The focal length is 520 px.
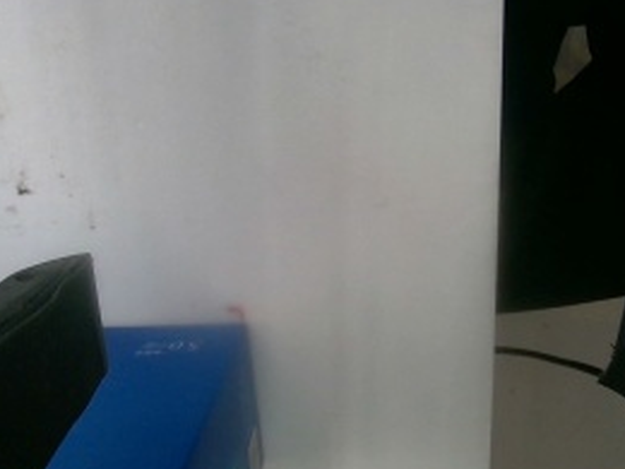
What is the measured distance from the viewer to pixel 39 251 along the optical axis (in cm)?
29.5

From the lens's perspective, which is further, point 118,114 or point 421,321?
point 421,321

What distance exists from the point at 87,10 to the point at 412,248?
20.6cm

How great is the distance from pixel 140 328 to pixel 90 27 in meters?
0.16

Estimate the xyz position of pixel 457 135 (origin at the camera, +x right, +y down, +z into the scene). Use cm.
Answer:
(7.4, -5.0, 26.9)

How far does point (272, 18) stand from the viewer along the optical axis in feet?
0.85

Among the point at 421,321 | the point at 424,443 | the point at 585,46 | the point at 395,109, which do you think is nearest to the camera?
the point at 395,109

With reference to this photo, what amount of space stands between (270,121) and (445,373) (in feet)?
0.57

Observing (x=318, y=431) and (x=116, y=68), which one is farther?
(x=318, y=431)

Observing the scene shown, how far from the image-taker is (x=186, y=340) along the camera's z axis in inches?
11.06

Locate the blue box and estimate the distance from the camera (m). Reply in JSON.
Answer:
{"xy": [143, 436], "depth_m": 0.200}

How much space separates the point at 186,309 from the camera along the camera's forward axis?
0.30 meters

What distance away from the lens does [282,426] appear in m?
0.32

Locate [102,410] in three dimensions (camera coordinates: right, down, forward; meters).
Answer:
(-0.090, 0.075, 0.219)

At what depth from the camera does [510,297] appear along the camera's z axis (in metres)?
0.57

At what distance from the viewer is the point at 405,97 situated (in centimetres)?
26.5

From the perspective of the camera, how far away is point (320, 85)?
0.27 meters

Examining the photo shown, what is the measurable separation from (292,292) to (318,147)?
8.1 centimetres
